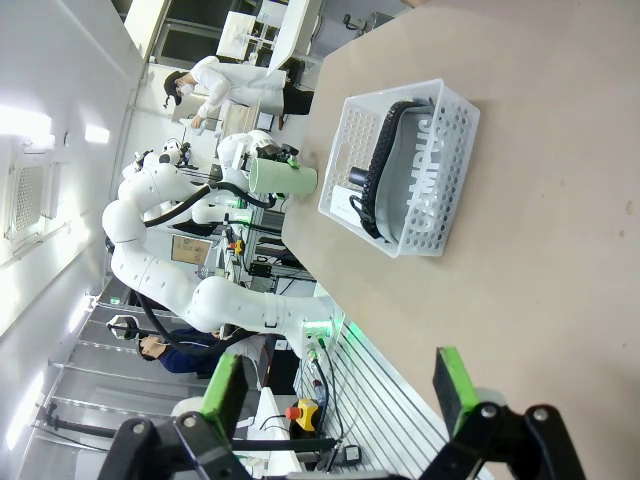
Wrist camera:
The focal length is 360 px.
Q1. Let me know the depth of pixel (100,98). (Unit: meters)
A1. 3.125 m, roughly.

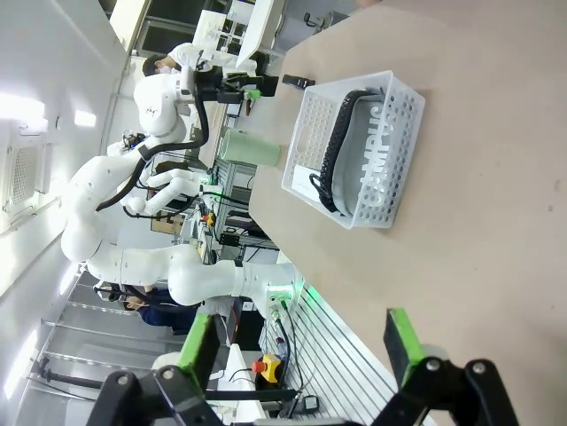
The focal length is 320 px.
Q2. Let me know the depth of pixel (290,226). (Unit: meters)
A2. 0.776 m, roughly.

